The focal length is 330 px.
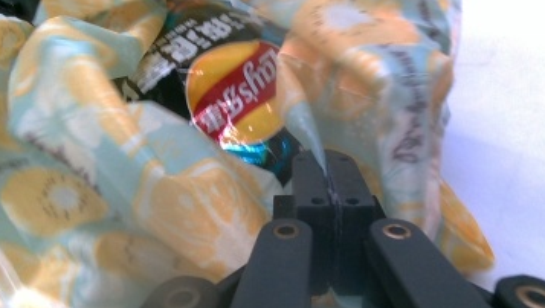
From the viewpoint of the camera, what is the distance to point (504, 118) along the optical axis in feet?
0.65

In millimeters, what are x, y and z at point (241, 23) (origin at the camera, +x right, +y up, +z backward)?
(-17, 73, -186)

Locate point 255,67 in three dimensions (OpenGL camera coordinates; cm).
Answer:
(-0.8, 4.4, -17.0)

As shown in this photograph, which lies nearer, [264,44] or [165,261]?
[165,261]

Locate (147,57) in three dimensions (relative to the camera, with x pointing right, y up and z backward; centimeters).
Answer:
(-6.5, 5.0, -17.6)

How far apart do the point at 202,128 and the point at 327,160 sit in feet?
0.25

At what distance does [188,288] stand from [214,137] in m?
0.11

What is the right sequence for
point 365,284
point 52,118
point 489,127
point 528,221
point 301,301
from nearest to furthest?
1. point 301,301
2. point 365,284
3. point 52,118
4. point 528,221
5. point 489,127

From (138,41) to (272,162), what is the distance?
3.67 inches

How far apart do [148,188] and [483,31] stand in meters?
0.28

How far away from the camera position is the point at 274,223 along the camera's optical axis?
2.88 inches

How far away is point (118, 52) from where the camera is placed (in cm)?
16.4

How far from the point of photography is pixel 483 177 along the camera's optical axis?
0.18 meters

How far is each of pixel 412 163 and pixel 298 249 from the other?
0.163ft

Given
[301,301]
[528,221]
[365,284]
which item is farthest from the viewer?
[528,221]

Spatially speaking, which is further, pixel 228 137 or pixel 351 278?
pixel 228 137

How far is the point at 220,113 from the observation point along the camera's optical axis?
164mm

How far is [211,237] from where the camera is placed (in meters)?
0.10

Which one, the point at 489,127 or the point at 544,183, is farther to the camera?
the point at 489,127

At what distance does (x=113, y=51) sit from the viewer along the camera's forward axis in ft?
0.53

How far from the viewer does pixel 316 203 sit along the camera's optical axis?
83 millimetres

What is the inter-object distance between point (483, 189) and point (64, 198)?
192mm

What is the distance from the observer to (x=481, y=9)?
0.28 meters
